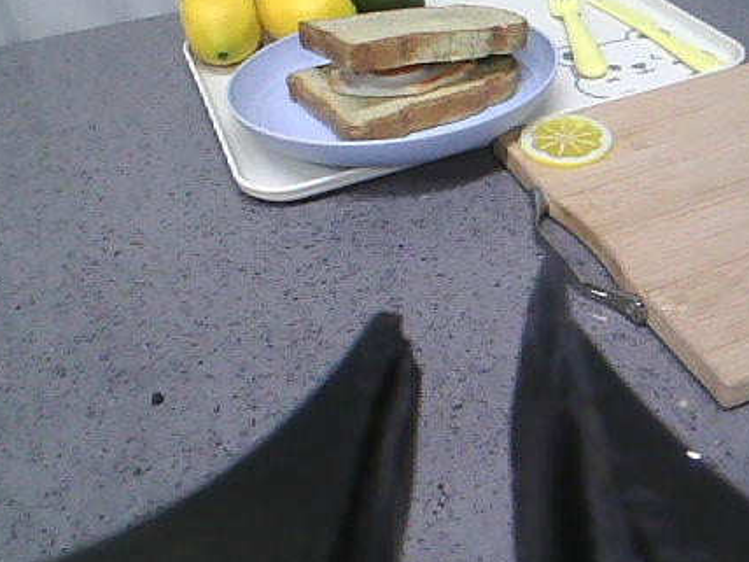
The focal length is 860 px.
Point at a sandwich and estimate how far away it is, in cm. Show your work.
Position in the image: (412, 70)
Edge pixels: (287, 84), (517, 61)
Span in pixels = sqrt((517 - 287)^2 + (84 - 61)^2) = 231 px
Real span: about 15.9 cm
Depth = focal length * real span / span in pixels = 860 * 15.9 / 231 = 59.2 cm
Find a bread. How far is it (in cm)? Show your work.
Position in the image: (357, 118)
Edge pixels: (305, 106), (512, 91)
Span in pixels = sqrt((512 - 305)^2 + (106 - 91)^2) = 208 px
Real span: about 13.8 cm
Depth = focal length * real span / span in pixels = 860 * 13.8 / 208 = 57.1 cm
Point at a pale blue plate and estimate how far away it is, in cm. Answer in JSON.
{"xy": [259, 100], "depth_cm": 58.9}
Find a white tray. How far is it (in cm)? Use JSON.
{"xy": [272, 175], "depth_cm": 54.2}
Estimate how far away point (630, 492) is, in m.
0.078
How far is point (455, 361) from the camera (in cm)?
40.7
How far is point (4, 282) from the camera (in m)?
0.473
